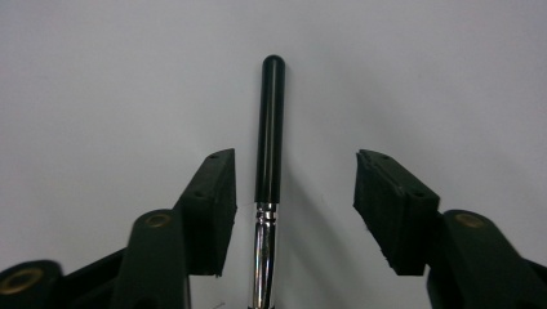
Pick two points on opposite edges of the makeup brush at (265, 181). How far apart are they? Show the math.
Physical size ≈ 1.1 cm
Edges: (255, 181), (278, 182)
Apparent size = √((278 − 255)² + (182 − 181)²) = 23 px
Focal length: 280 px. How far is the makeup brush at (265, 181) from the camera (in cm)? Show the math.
Distance = focal length × physical size ÷ apparent size = 280 × 1.1 ÷ 23 = 13.4 cm
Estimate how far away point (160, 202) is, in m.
0.139
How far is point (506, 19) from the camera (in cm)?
15.0
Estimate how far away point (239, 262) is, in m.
0.135
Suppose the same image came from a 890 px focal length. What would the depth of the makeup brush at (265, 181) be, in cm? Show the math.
Distance = focal length × physical size ÷ apparent size = 890 × 1.1 ÷ 23 = 42.6 cm
